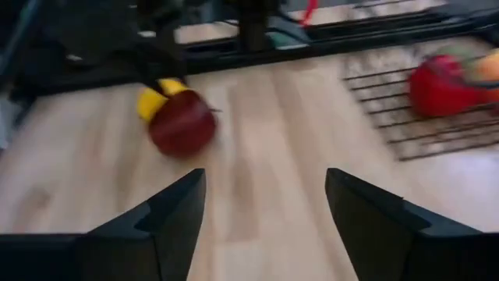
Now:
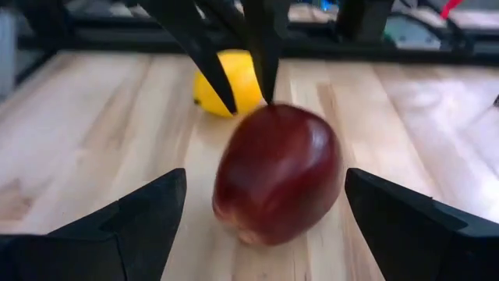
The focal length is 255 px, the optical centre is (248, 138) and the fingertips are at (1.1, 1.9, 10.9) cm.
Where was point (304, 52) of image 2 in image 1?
[218, 66]
